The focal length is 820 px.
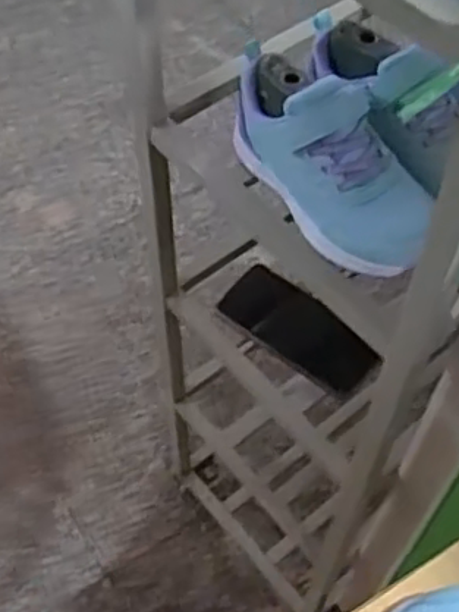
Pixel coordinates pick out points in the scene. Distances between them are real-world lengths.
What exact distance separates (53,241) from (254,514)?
28.18 inches

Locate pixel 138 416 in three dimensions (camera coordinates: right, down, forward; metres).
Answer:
(-0.158, 0.191, 1.425)

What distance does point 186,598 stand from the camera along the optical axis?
50.15 inches

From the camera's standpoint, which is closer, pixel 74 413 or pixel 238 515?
pixel 238 515

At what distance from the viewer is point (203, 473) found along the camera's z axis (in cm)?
127.8

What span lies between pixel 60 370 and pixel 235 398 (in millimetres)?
327

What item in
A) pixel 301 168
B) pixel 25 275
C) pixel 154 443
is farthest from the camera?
pixel 25 275

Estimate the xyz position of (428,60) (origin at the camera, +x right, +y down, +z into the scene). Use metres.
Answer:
(0.134, -0.164, 0.544)

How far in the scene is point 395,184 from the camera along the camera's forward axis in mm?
538

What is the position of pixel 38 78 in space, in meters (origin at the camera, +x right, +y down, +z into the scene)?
(-0.452, -0.539, 1.920)

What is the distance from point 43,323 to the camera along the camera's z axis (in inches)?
60.52

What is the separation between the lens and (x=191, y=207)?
1.70m

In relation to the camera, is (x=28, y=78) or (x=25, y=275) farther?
(x=28, y=78)

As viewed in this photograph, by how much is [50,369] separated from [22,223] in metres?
0.36

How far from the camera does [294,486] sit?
101.6 centimetres

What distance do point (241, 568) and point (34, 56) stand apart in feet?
4.31

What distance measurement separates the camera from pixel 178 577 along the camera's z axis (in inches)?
50.72

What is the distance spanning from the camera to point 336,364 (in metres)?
1.01

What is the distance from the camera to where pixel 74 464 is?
1.38 meters

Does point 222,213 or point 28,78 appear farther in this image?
point 28,78

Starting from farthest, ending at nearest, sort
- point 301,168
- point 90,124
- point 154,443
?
point 90,124, point 154,443, point 301,168

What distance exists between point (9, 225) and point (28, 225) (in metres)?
0.04

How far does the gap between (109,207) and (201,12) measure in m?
0.81
